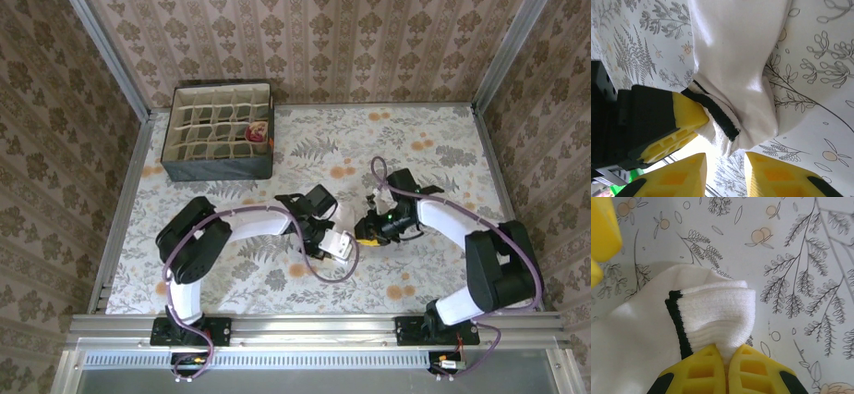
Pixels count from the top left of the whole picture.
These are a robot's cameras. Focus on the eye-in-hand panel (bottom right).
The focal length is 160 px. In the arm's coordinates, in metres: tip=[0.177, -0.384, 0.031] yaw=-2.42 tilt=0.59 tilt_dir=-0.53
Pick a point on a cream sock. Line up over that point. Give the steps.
Cream sock: at (714, 307)
Where the gripper would land: (731, 348)
Error right in the image ~ -0.005 m
Error up in the image ~ 0.027 m
Image right, in the arm's axes = (cos(yaw), sin(yaw)) = (cos(-2.42), sin(-2.42)) = (-0.751, -0.661)
Image up, in the arm's axes = (-sin(yaw), cos(yaw)) = (0.661, -0.751)
Move = error right * image right + error up * image up = -0.005 * (-0.751, -0.661) + 0.027 * (0.661, -0.751) = (0.022, -0.017) m
Goal = tip + move = (0.177, -0.384) + (0.022, -0.017) = (0.199, -0.401) m
Length of the move = sqrt(0.022**2 + (-0.017)**2) = 0.028 m
Lined up to begin with (within 0.02 m)? 0.028 >= 0.02, so no
